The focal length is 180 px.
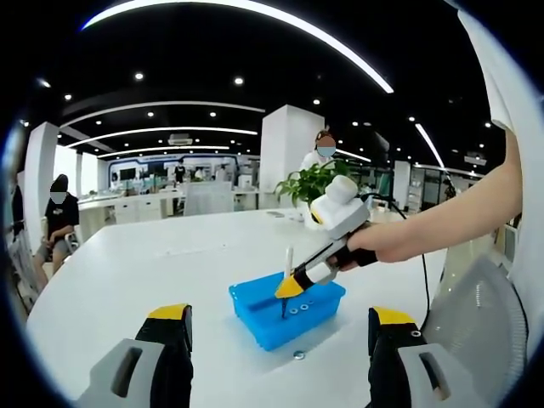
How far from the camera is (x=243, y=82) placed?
7.735ft

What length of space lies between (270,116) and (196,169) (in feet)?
8.594

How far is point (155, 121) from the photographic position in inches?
126.84

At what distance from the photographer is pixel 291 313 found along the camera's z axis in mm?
292

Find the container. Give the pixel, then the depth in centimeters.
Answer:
[256,312], 29.0 centimeters

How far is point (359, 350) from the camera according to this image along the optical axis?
20.0cm

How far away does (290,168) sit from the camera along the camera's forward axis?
10.622 ft

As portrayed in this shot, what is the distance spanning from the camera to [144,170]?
3.965 metres

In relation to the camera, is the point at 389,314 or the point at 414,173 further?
the point at 414,173

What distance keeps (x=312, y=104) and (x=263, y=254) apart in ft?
11.908

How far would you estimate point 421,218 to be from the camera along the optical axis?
6.79 inches

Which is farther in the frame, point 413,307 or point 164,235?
point 164,235

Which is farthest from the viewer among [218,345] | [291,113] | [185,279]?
[291,113]

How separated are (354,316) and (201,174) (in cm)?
525.3

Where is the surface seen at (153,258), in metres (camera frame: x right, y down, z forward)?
(-0.402, 0.119, 0.446)

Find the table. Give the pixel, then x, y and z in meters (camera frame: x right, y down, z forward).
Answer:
(153, 285), at (-0.303, 0.152, 0.323)

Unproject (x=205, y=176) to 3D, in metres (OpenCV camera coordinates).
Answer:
(-2.212, -1.269, 4.716)

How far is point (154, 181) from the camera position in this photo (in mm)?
4120

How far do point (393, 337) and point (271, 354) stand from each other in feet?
0.676
